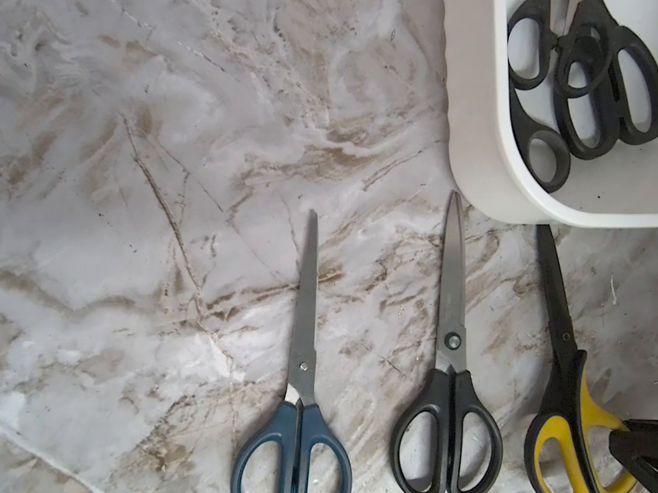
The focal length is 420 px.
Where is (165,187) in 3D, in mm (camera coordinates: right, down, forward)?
(-85, -27, 217)

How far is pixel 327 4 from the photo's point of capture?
0.808 ft

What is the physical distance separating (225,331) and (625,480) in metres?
0.256

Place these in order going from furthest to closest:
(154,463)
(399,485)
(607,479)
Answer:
1. (607,479)
2. (399,485)
3. (154,463)

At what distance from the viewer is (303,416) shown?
216 mm

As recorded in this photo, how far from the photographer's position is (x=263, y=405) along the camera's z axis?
21.9 cm

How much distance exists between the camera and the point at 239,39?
0.764 ft

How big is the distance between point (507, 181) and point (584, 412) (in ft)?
0.479

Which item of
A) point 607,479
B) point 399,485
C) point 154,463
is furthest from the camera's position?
point 607,479

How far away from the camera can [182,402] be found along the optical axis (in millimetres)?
209

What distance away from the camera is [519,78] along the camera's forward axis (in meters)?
0.260

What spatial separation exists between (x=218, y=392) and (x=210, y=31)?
0.581 ft

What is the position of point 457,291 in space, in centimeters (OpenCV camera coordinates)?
(7.2, 2.6, 24.6)

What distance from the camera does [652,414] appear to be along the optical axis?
0.277m

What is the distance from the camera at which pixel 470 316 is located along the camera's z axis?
253 mm

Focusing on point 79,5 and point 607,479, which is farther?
point 607,479

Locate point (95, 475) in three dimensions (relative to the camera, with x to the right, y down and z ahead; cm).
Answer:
(-12.0, 11.0, 19.5)

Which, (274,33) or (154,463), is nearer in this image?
(154,463)

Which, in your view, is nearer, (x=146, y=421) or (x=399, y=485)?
(x=146, y=421)

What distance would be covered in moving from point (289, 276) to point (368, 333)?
0.054 metres

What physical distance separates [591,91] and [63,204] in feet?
0.967

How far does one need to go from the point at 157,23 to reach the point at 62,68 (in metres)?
0.051

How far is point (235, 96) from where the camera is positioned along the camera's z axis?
0.230 meters
